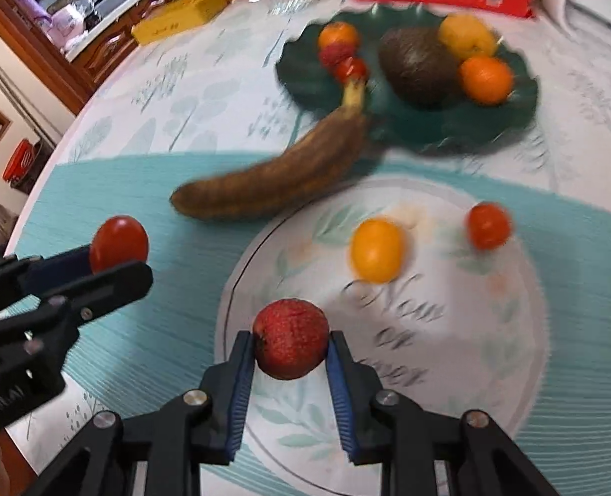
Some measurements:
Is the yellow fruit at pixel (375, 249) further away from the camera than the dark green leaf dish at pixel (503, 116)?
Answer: no
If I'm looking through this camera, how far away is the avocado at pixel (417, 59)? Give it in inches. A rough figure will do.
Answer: 7 in
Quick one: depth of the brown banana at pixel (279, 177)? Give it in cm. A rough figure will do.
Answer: 18 cm
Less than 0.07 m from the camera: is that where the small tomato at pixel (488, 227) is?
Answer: no
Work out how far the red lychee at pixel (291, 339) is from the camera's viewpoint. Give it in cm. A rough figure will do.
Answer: 11 cm
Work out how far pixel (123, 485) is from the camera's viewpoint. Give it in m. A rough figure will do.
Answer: 0.05 m
